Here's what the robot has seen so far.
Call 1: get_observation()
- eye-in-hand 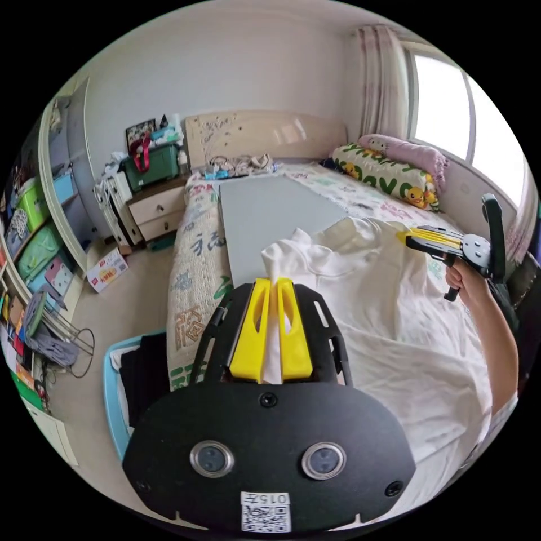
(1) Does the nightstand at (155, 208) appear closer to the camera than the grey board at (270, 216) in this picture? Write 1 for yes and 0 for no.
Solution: 0
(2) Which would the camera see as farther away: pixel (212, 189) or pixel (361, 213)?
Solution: pixel (212, 189)
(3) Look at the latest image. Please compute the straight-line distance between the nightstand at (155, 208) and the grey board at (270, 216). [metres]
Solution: 1.392 m
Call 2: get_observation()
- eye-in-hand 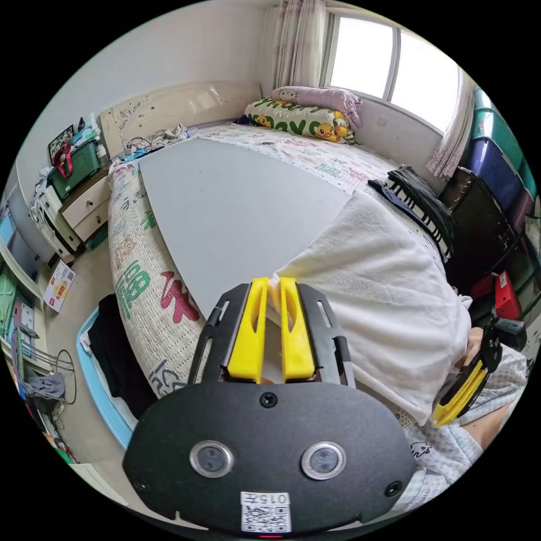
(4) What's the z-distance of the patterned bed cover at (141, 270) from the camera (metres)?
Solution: 0.296 m
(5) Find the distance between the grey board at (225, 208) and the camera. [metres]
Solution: 0.394 m
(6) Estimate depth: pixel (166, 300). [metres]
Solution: 0.266 m
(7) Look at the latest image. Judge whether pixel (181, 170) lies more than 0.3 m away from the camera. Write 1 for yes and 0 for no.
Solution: 1
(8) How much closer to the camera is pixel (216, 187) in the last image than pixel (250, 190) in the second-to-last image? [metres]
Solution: 0.470 m
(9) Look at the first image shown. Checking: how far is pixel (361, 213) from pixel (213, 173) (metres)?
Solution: 1.382 m
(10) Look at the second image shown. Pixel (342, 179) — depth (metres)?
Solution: 0.596 m
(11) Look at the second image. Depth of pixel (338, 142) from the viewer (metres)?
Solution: 1.229 m
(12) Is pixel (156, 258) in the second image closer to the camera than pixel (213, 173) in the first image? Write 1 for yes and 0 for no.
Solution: 1
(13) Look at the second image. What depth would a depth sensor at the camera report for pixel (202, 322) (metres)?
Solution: 0.247 m
